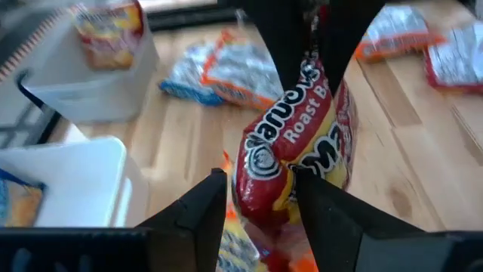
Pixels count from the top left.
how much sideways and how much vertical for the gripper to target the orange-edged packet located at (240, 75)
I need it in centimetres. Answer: 1.5 to the left, 2.1 up
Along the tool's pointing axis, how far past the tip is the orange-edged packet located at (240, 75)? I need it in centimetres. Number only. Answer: 26.1
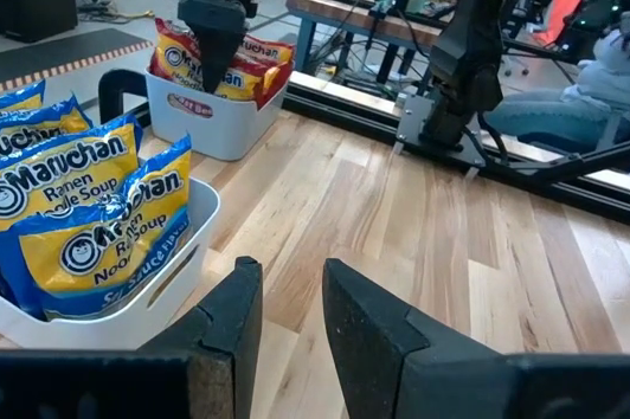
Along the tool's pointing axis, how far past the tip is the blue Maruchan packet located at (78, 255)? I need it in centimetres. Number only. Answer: 8.0
